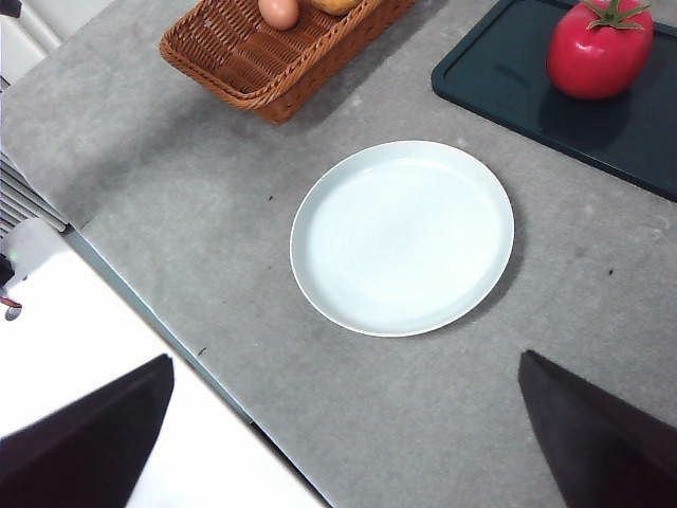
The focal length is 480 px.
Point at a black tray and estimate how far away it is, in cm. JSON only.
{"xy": [492, 74], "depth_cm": 46.2}
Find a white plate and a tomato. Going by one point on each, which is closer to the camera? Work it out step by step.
White plate: pixel (403, 232), depth ≈ 40.8 cm
Tomato: pixel (600, 44), depth ≈ 36.7 cm
Depths: 36.7 < 40.8
Closer: tomato
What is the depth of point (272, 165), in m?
0.49
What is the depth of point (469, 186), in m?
0.41
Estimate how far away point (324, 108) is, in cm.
50.6
